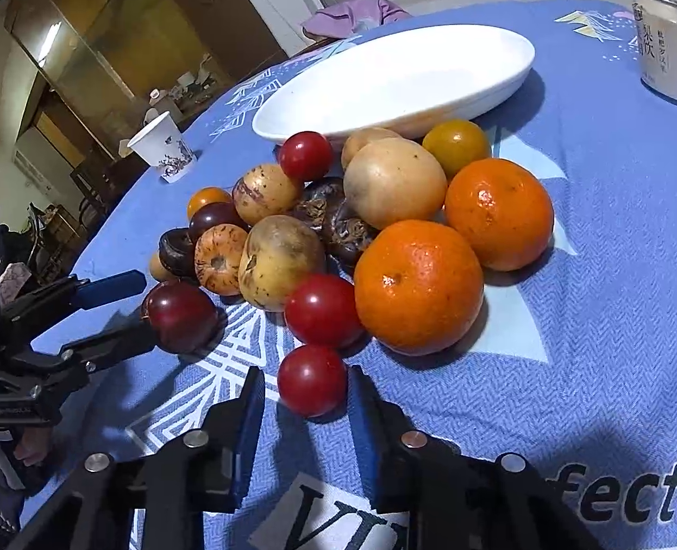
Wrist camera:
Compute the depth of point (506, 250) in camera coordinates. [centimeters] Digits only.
11.0
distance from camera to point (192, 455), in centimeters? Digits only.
6.6
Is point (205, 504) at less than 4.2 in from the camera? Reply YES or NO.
YES
